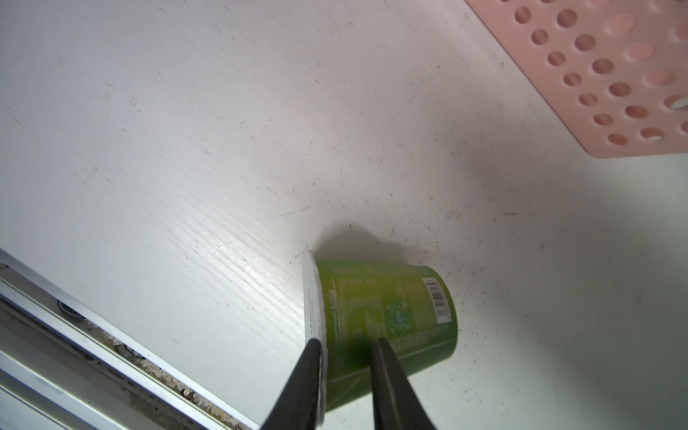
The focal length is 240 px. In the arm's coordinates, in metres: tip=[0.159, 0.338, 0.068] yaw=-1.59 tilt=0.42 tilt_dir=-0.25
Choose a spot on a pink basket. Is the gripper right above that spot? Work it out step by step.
Pink basket: pixel (600, 54)
Going straight down, the gripper lands at: (345, 350)
Error right in the picture ≈ 0.128 m
Error up in the picture ≈ 0.122 m
Picture right, in the arm's axes = (cos(yaw), sin(yaw)) = (cos(-1.59), sin(-1.59)) = (-0.019, -1.000)
Picture up, in the arm's axes = (-sin(yaw), cos(yaw)) = (1.000, -0.019)
Move = error right · picture right + error up · picture up = 0.128 · (-0.019, -1.000) + 0.122 · (1.000, -0.019) = (0.120, -0.130) m
Target = tip + move = (0.159, 0.338) + (0.120, -0.130) = (0.279, 0.208) m
Length of the move = √(0.120² + (-0.130)²) = 0.177 m
Lined up (within 0.02 m)? 0.177 ≥ 0.02, so no
